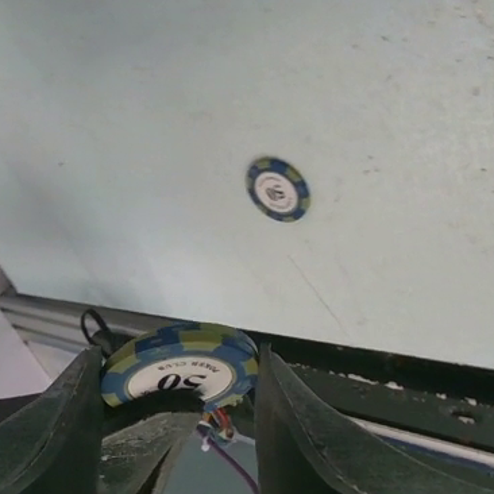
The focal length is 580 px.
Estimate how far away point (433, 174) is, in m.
0.264
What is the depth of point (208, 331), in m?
0.135
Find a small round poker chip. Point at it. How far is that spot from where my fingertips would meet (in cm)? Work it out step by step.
Where the fingertips would meet: pixel (180, 360), depth ≈ 14.9 cm
Small round poker chip: pixel (276, 182), depth ≈ 32.3 cm
Forward = object depth − fingertip depth = 32.3 − 14.9 = 17.4 cm
Right of the fingertips ≈ 5.1 cm
Down from the fingertips ≈ -7.9 cm
Total distance = √(forward² + right² + down²) = √(17.4² + 5.1² + (-7.9)²) = 19.8 cm
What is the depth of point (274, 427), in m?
0.102
